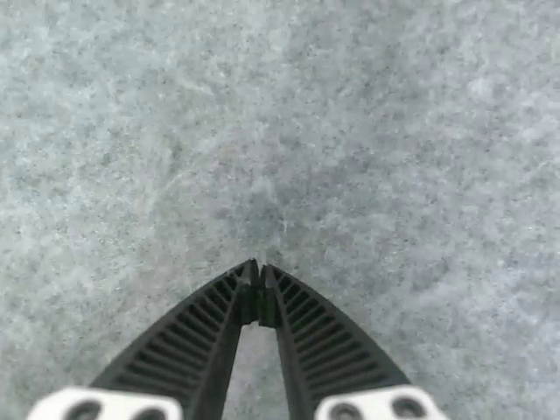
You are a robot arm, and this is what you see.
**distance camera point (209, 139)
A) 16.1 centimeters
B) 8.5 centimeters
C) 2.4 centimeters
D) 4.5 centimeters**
A

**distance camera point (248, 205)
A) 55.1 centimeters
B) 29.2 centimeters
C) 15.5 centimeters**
C

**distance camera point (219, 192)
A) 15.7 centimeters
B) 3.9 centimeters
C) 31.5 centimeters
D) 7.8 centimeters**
A

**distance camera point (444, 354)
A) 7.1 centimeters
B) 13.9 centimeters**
B

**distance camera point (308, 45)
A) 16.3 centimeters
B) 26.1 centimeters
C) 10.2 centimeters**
A

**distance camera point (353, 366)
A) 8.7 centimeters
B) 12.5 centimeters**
A

